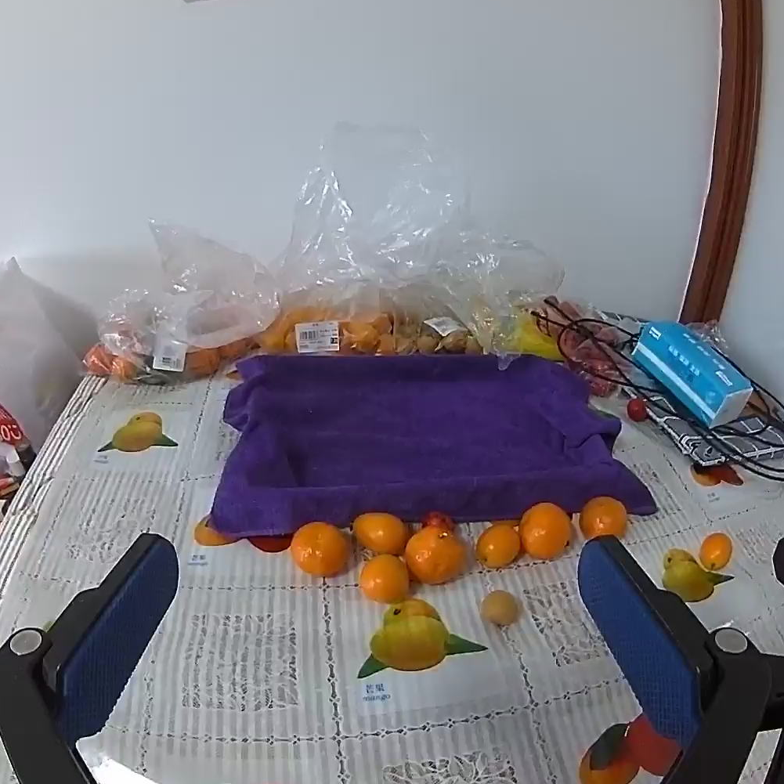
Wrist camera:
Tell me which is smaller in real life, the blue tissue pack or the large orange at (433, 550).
the large orange
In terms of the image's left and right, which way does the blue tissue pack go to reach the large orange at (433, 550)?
left
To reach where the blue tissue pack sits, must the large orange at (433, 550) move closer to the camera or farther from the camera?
farther
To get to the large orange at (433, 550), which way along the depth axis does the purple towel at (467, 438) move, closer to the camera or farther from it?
closer
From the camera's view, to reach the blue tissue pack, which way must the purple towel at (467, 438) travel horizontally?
right
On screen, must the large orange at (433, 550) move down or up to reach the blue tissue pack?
up
